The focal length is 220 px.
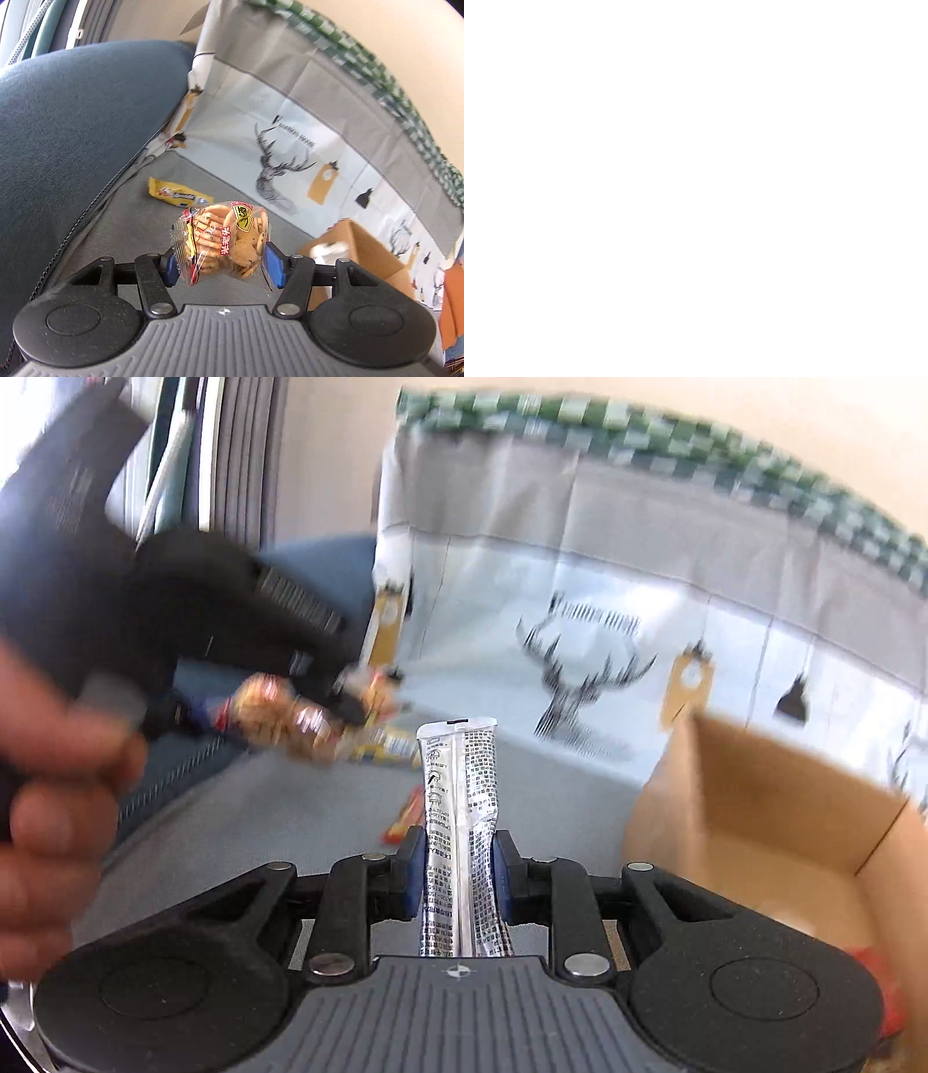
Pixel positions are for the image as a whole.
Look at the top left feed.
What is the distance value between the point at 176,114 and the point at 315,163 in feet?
1.236

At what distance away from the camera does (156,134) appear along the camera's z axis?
389mm

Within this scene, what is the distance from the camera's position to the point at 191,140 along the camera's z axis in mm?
488

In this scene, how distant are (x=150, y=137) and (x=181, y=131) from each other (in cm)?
12.9

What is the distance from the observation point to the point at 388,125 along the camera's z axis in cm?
48.9

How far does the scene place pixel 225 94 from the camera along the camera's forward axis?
1.582 feet

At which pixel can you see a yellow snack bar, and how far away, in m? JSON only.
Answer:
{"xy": [178, 195], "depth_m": 0.322}

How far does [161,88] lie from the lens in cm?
30.3

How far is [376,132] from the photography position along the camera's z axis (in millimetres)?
503

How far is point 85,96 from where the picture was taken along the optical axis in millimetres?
157

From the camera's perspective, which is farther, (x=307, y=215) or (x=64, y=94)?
(x=307, y=215)

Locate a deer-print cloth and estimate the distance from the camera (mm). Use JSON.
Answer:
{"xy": [290, 151], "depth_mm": 522}

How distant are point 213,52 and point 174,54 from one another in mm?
86

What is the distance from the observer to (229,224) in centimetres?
13.6

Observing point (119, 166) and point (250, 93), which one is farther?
point (250, 93)

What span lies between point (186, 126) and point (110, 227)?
317mm

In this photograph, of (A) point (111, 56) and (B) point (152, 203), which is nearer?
(A) point (111, 56)

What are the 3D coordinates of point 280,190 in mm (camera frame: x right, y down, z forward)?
(135, -7, 530)

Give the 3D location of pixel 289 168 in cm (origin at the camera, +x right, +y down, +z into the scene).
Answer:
(16.4, -6.7, 54.2)
